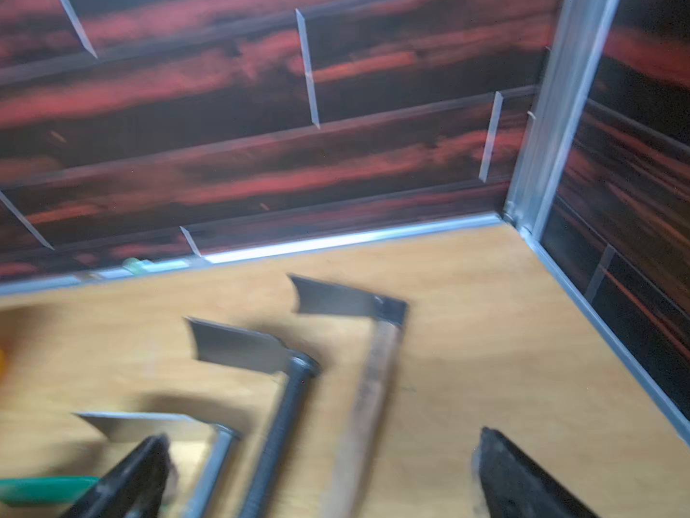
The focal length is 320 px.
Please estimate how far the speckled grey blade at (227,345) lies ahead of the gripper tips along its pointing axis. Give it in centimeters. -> 18.4
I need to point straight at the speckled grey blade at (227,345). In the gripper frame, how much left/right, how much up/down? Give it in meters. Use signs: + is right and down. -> (-0.087, 0.116)
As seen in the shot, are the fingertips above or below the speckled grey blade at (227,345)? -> below
